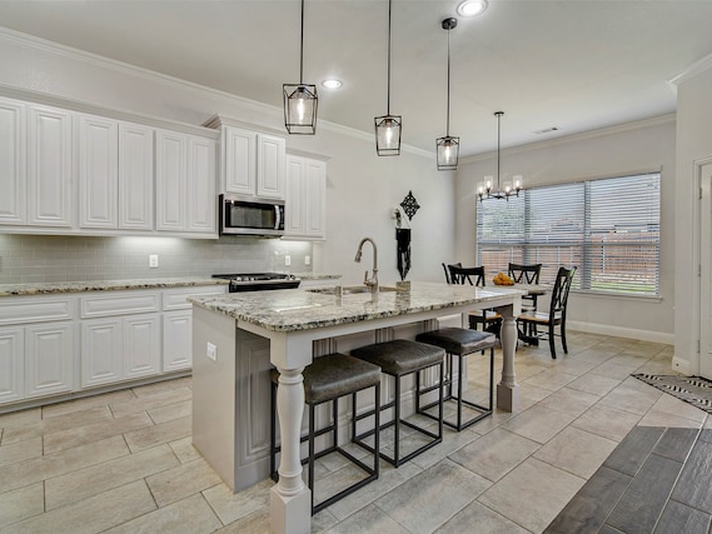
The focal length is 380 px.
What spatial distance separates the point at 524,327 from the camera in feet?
17.1

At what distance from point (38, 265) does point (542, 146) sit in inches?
265

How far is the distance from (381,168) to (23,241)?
4.51 meters

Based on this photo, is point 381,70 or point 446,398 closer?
point 446,398

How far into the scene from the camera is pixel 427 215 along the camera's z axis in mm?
6842

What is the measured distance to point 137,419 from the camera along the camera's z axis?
2.72 meters

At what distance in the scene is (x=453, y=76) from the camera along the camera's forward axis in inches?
152

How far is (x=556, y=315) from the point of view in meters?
4.91

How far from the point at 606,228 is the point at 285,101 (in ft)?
17.2

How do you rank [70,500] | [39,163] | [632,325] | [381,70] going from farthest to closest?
[632,325], [381,70], [39,163], [70,500]

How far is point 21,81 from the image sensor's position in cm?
306

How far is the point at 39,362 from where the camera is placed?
9.25 feet

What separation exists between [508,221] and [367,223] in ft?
8.71

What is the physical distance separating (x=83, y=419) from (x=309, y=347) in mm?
2218

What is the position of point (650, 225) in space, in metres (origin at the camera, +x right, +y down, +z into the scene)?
(3.95, -0.56, 5.23)

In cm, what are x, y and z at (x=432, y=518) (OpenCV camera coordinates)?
(35, 118, 178)

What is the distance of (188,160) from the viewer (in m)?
3.72

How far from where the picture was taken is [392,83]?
157 inches

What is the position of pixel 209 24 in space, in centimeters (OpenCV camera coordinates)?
(-116, -191, 294)

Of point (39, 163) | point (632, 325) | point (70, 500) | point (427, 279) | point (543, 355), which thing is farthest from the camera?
point (427, 279)

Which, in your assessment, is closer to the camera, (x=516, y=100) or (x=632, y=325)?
(x=516, y=100)

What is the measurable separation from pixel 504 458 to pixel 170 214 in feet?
11.3
